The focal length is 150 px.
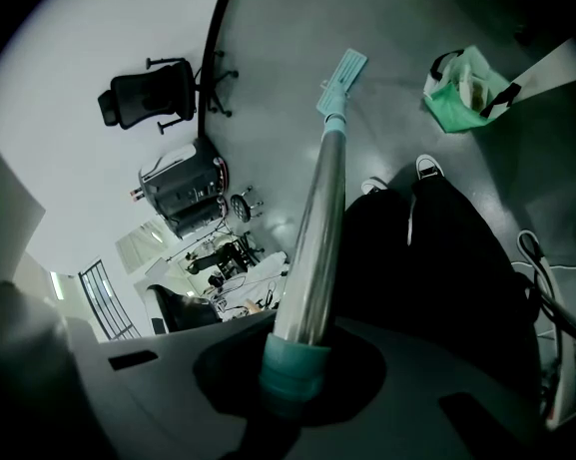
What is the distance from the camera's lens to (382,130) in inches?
21.17

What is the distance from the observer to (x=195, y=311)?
231 millimetres

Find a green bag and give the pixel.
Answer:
[464,92]

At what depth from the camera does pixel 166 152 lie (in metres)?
1.604

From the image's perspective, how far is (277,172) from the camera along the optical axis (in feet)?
3.970

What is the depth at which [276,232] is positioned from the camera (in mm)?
1767

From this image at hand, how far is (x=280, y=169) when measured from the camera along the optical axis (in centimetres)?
116.6

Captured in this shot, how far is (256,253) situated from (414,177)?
241.2 cm

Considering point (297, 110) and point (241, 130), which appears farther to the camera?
point (241, 130)

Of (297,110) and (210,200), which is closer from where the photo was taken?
(297,110)

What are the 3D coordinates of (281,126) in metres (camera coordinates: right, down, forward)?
(-0.055, -0.725, 0.936)

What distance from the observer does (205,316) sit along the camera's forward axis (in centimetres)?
23.7

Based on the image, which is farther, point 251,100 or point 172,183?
point 172,183

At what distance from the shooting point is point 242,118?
3.804ft

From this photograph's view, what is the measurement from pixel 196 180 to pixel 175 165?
0.342 meters

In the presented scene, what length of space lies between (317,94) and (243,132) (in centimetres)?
85.3

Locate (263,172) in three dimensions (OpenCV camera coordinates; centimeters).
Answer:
(-23.4, -53.9, 134.9)

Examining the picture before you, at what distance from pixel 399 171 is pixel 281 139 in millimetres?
805
